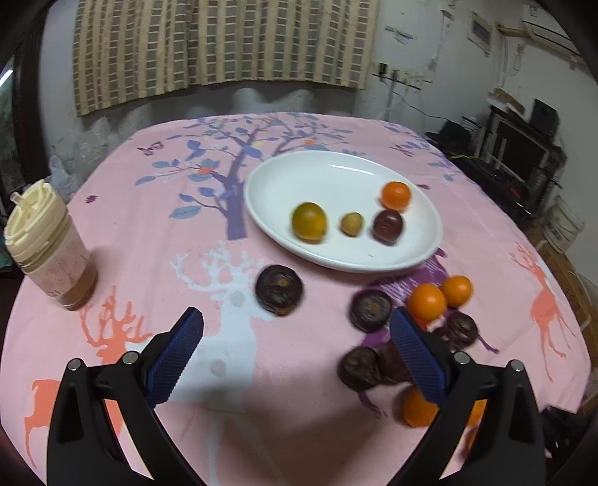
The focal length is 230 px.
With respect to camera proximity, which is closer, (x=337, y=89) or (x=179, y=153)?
(x=179, y=153)

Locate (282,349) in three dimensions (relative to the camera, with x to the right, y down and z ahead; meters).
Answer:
(-0.010, 0.081, 0.168)

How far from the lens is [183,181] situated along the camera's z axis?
322 mm

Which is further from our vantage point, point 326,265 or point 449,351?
point 326,265

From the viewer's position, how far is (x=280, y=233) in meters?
0.25

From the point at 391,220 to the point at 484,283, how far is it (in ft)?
0.55

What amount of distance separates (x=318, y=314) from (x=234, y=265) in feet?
0.31

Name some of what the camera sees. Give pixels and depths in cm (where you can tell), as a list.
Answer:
- white oval plate (336,168): 35.9 cm
- cream lid (35,218)
- pink printed tablecloth (149,224): 24.8 cm
- orange (395,194): 28.3 cm
- dark plum (388,225): 23.7 cm

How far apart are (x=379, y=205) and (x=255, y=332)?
0.798 feet

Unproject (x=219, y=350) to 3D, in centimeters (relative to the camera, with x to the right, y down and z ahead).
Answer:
(-6.0, 8.2, 16.0)

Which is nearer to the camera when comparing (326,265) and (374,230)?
(326,265)

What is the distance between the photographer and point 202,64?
61.5 cm

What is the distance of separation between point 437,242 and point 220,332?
237mm

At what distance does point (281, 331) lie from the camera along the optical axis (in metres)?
0.18

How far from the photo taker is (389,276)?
228mm

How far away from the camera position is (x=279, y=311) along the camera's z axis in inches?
7.21

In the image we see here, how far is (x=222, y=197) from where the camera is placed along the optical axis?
299mm

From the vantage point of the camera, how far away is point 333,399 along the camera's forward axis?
0.462 feet
